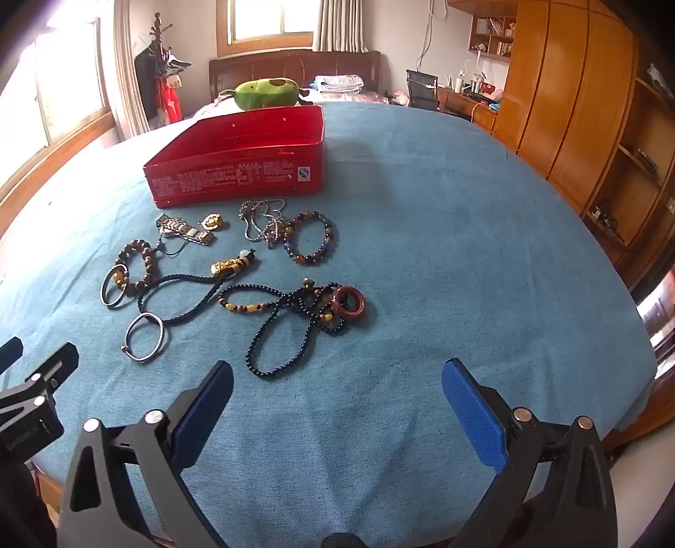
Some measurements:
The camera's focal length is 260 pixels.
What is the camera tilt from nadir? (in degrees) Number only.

40

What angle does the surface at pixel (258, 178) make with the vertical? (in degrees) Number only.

2

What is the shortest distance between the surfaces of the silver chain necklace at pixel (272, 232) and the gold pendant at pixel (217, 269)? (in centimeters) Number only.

2.0

